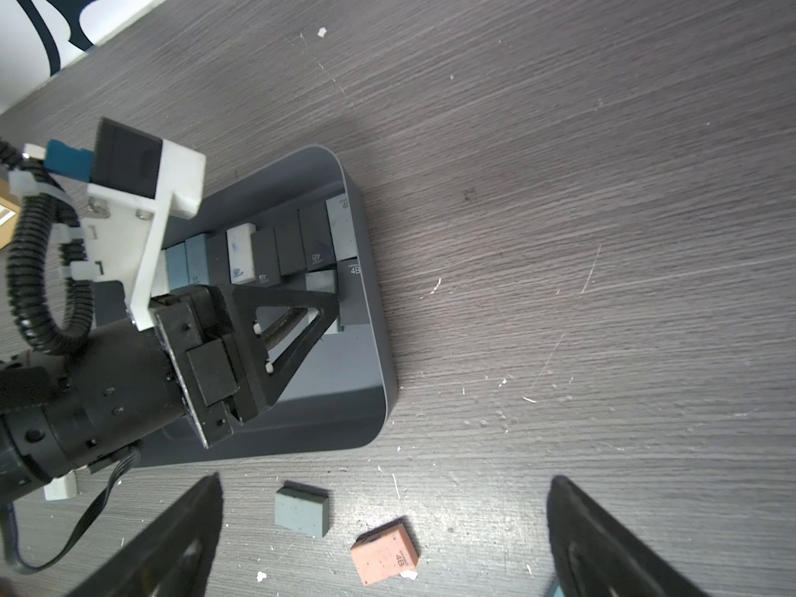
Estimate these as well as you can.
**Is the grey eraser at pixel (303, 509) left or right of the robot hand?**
left

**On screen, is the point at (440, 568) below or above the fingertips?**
below

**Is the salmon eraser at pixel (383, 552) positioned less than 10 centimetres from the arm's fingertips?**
no

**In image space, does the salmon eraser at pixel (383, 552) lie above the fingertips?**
no

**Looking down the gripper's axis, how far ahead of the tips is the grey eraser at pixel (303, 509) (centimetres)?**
10.4 centimetres

